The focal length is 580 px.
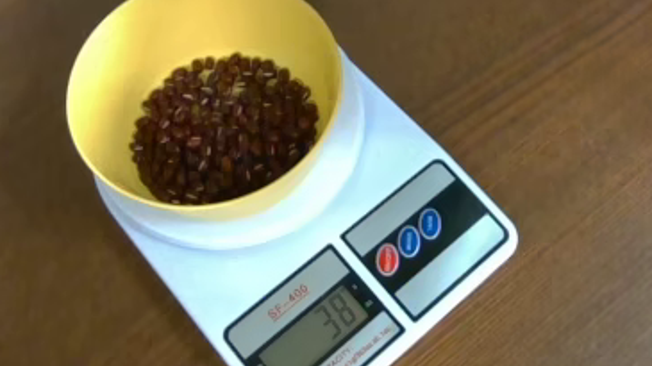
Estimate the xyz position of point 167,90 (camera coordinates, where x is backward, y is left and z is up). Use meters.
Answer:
(-0.303, 0.081, 0.047)

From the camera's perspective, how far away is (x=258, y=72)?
0.998 feet

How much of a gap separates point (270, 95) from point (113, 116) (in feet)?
0.248

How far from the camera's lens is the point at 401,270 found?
0.929 feet

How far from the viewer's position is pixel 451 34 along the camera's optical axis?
0.366 metres

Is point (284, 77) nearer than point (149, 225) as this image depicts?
No

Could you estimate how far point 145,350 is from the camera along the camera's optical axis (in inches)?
11.47

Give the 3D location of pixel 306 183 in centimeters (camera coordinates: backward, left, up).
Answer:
(-27.8, 0.9, 0.0)

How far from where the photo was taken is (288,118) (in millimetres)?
290

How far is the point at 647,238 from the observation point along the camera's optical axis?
0.990ft

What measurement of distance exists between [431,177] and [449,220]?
0.025 metres

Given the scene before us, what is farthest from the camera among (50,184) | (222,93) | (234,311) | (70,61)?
(70,61)

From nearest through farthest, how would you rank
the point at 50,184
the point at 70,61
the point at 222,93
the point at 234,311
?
the point at 234,311 < the point at 222,93 < the point at 50,184 < the point at 70,61

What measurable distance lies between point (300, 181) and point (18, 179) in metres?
0.179

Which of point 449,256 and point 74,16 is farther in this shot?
point 74,16

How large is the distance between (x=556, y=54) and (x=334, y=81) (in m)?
0.171

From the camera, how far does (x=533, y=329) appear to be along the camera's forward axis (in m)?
0.284

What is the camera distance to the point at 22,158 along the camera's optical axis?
346 millimetres

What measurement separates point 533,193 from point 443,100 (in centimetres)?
7.6

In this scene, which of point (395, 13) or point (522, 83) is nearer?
point (522, 83)

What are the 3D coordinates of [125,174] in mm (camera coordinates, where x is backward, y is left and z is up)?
(-274, 92, 4)

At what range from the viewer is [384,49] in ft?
1.195

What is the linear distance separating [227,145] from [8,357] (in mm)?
157
